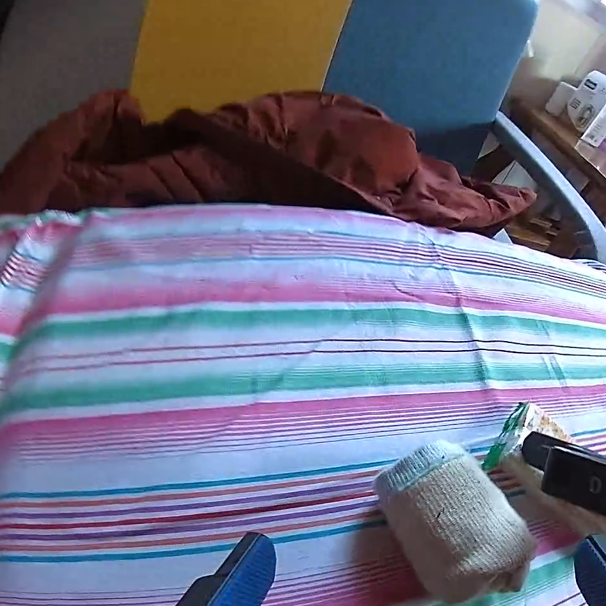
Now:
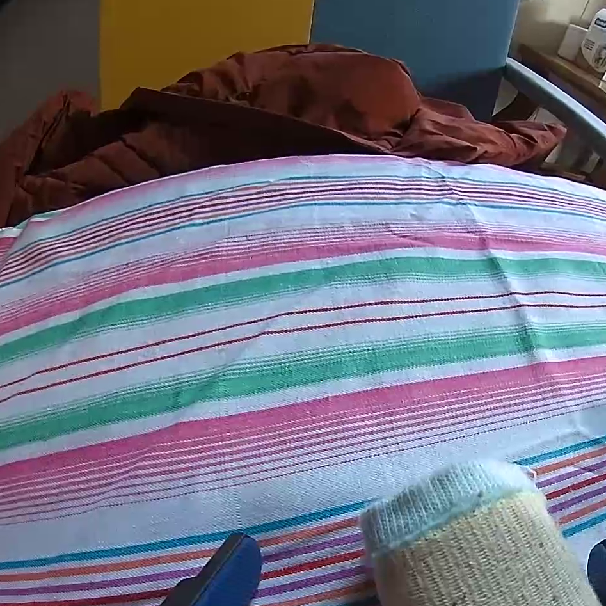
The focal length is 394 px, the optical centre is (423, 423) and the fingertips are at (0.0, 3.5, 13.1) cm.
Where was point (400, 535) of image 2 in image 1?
[403, 483]
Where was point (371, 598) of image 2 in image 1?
[382, 520]
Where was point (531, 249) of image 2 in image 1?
[492, 308]
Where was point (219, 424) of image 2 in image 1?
[285, 406]
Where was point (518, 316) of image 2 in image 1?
[477, 356]
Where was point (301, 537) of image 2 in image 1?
[342, 479]
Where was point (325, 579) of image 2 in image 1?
[355, 506]
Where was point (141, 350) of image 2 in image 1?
[223, 348]
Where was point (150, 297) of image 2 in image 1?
[228, 310]
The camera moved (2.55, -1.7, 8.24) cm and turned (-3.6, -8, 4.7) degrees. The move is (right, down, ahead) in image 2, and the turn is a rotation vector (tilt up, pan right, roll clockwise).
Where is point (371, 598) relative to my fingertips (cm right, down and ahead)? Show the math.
Match in image 1: (382, 520)
Lens distortion: too large to triangulate
Depth ≈ 11.2 cm
Right of the camera ≈ -1.6 cm
Down from the camera ≈ 5.4 cm
Offset = (right, down, depth) - fingertips = (-1.6, 5.4, 11.2) - (0.0, 3.5, 13.1) = (-1.6, 1.9, -1.9) cm
Would closing now pinch that exact spot? maybe
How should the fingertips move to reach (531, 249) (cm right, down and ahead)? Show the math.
Match in image 1: (492, 308)
Lens distortion: too large to triangulate
Depth ≈ 20.2 cm
Right of the camera ≈ 6.1 cm
Down from the camera ≈ -9.9 cm
Offset = (right, down, depth) - fingertips = (6.1, -9.9, 20.2) - (0.0, 3.5, 13.1) = (6.1, -13.4, 7.1) cm
Would closing now pinch that exact spot? no
